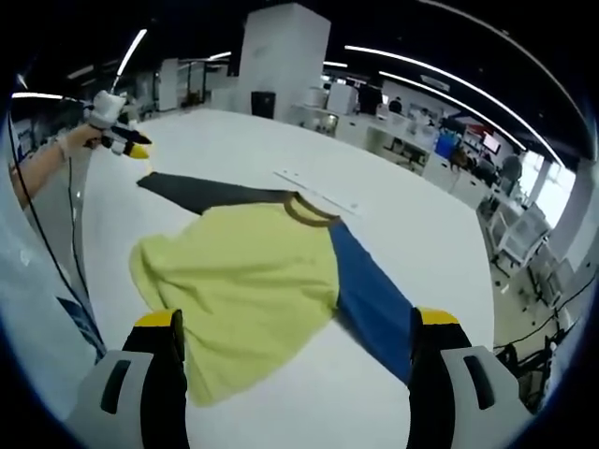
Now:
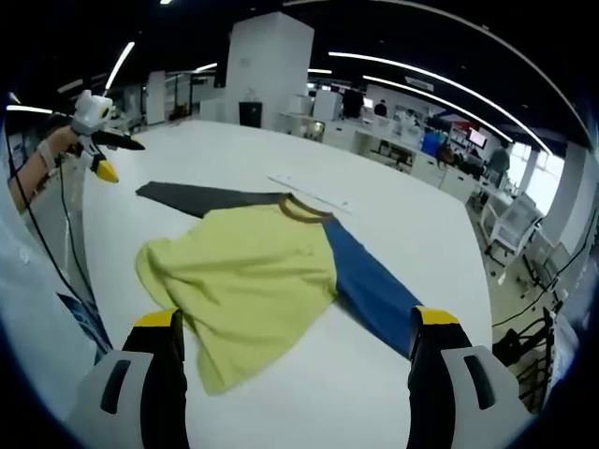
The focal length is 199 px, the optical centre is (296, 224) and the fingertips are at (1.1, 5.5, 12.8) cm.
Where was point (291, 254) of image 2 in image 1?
[292, 262]
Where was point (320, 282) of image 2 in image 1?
[320, 295]
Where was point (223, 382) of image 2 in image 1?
[210, 396]
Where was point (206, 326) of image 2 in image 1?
[196, 337]
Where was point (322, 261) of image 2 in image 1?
[324, 271]
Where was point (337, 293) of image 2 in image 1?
[337, 308]
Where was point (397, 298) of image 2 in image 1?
[400, 316]
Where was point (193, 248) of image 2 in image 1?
[189, 249]
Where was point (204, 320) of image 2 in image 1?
[194, 330]
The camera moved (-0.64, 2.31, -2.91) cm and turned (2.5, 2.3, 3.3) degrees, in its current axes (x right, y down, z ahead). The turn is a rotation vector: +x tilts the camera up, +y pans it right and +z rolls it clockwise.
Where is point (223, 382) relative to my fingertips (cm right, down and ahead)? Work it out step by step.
Same point in image 1: (210, 396)
Lens distortion: too large to triangulate
Estimated depth ≈ 16.6 cm
Right of the camera ≈ -8.6 cm
Down from the camera ≈ 18.6 cm
Offset = (right, down, depth) − fingertips = (-8.6, 18.6, 16.6) − (1.1, 5.5, 12.8) = (-9.7, 13.1, 3.8) cm
Between the fingers? no
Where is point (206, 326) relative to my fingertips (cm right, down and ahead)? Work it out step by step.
Same point in image 1: (196, 337)
Lens distortion: too large to triangulate
Estimated depth ≈ 20.8 cm
Right of the camera ≈ -11.4 cm
Down from the camera ≈ 13.0 cm
Offset = (right, down, depth) − fingertips = (-11.4, 13.0, 20.8) − (1.1, 5.5, 12.8) = (-12.5, 7.5, 8.0) cm
Between the fingers? no
